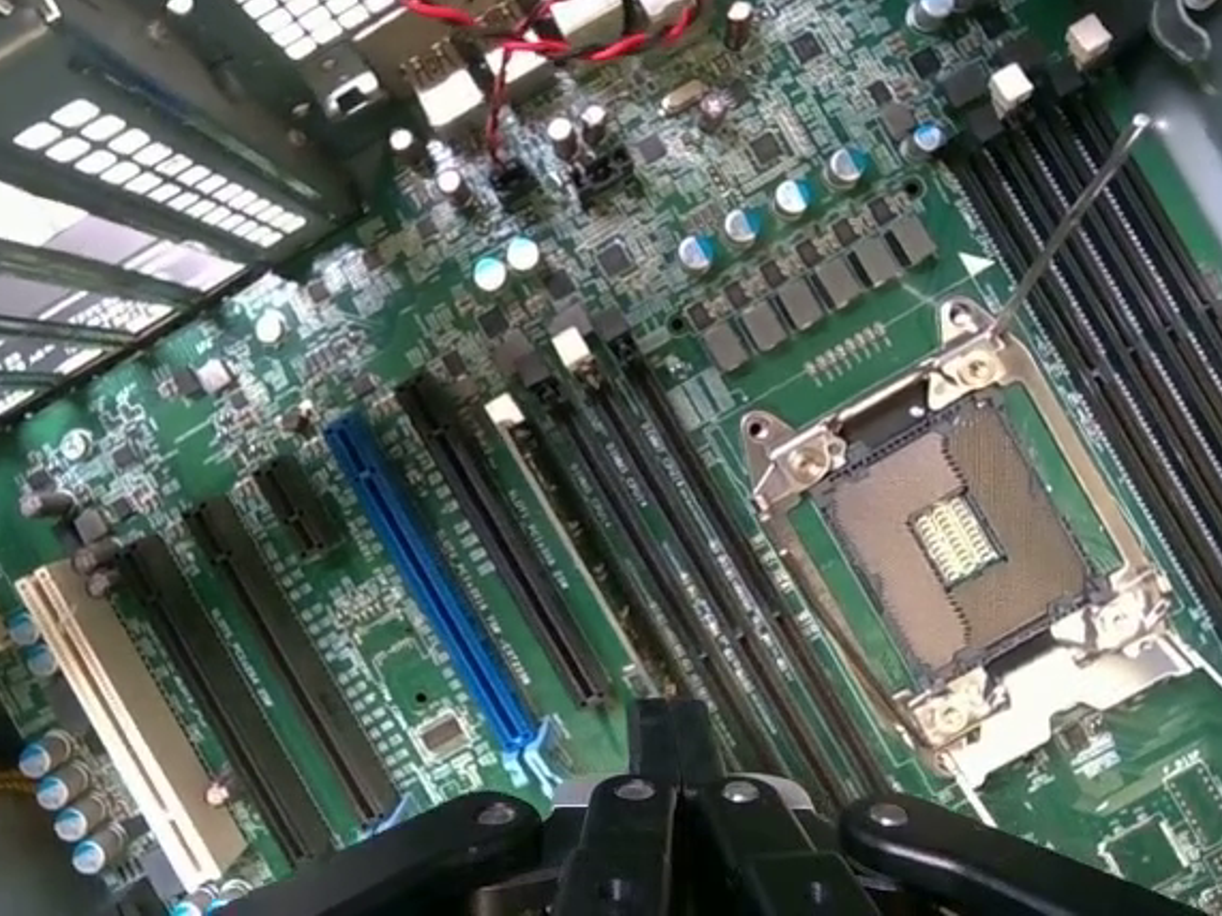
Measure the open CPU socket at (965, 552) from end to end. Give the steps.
Actual size: about 8.7 cm
Opposite edges: (873, 395), (1062, 716)
Size in the image = sqrt((1062 - 873)^2 + (716 - 395)^2) = 373 px
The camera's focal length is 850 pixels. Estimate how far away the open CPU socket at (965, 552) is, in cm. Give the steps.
Distance = focal length * actual size / size in the image = 850 * 8.7 / 373 = 19.8 cm
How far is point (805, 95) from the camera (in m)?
0.208
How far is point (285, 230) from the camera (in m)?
0.198
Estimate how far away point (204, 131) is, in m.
0.142
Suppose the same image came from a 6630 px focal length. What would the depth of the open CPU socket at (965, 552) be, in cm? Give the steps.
Distance = focal length * actual size / size in the image = 6630 * 8.7 / 373 = 154.6 cm
